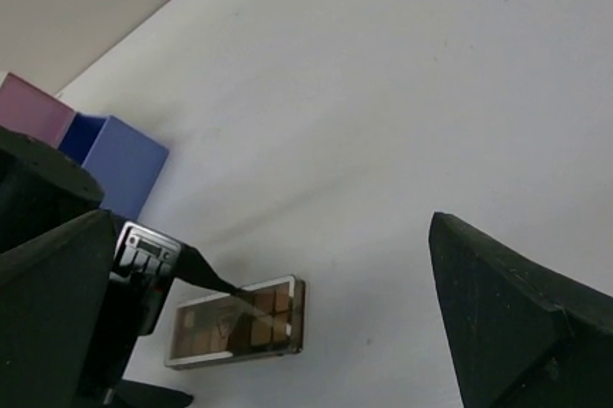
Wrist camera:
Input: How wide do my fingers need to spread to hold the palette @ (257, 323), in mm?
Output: 50mm
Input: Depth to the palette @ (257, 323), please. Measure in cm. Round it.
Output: 39cm
